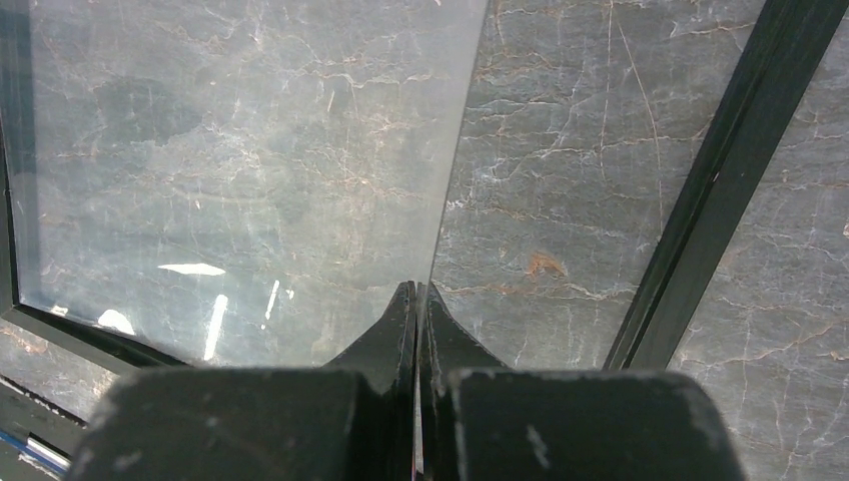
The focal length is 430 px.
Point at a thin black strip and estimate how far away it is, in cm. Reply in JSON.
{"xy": [797, 24], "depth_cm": 16.6}
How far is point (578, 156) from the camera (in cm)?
20.1
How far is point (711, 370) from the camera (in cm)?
20.6
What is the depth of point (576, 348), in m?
0.22
